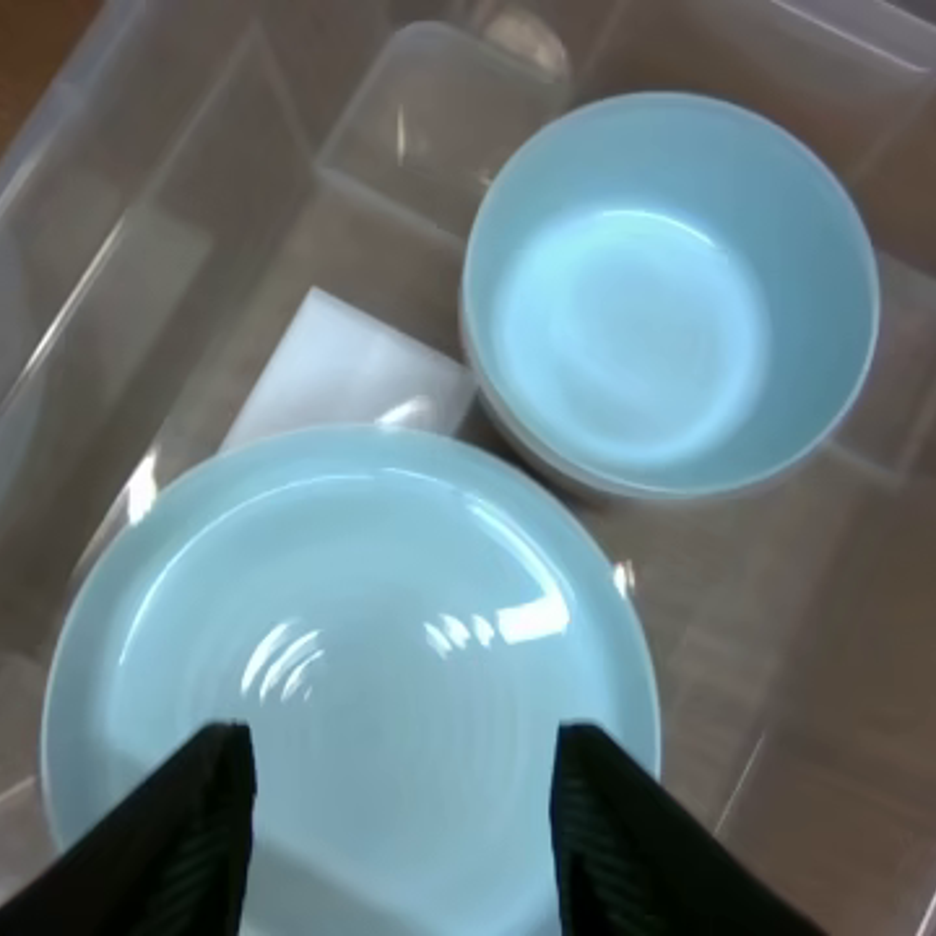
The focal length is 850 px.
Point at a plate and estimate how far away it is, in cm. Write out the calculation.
Position in the image: (352, 596)
Opposite edges: (54, 675), (654, 684)
Span in the image = √((654 - 54)² + (684 - 675)²) = 600 px
Actual span ≈ 18.6 cm
Depth = focal length · actual span / span in the image = 850 · 18.6 / 600 = 26.4 cm
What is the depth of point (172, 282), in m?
0.27
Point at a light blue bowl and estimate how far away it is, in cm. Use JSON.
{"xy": [674, 287], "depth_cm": 27.9}
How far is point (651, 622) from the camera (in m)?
0.30
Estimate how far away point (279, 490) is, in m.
0.27
